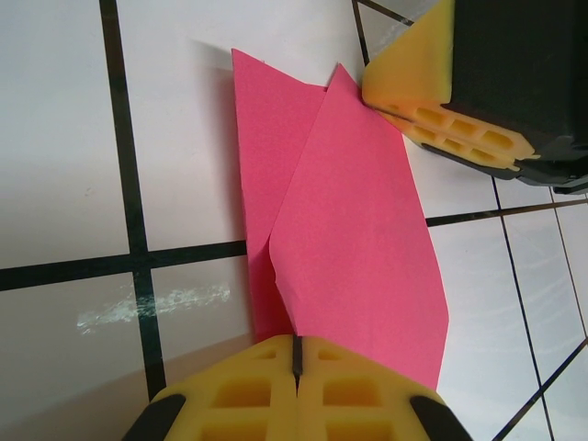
Q1. Is the gap between the camera and the part-folded paper near (354, 247) smaller than 280mm? Yes or no?
A1. yes

Q2. whats closer to the camera the point at (91, 344) or the point at (356, 113)
A2. point at (91, 344)

Q3. Of the two, the point at (550, 209) and the desk near (55, 137), which is closest to the camera?
A3. desk near (55, 137)

Q4. Which is closer to the camera if you compare the point at (334, 292) and the point at (122, 102)?
A4. point at (122, 102)

Q5. How much distance separates the camera from the point at (228, 398) in mm? A rough figure will do.
A5. 73

Q6. Tell me how far it is between the desk near (55, 137) and the part-folded paper near (354, 247). I need it in mm. A rough figure will do.
A6. 89

